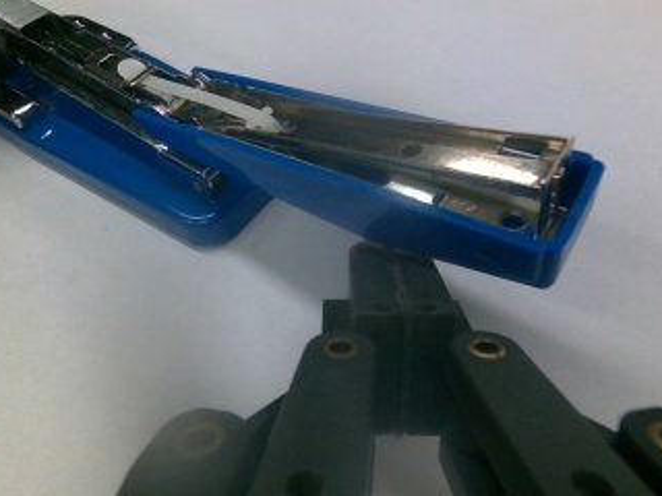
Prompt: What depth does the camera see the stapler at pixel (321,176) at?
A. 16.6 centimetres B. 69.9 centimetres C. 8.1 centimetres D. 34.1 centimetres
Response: C. 8.1 centimetres

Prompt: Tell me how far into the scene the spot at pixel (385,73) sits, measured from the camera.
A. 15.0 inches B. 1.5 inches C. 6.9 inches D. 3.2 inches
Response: C. 6.9 inches

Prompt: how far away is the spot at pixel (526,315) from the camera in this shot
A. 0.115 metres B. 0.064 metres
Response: A. 0.115 metres

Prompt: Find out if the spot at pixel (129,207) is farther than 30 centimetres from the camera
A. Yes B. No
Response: B. No

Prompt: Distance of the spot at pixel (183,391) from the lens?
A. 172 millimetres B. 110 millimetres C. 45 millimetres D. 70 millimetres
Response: B. 110 millimetres

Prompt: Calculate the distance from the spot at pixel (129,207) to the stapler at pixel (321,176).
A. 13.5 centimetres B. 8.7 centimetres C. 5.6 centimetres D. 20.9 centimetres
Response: B. 8.7 centimetres

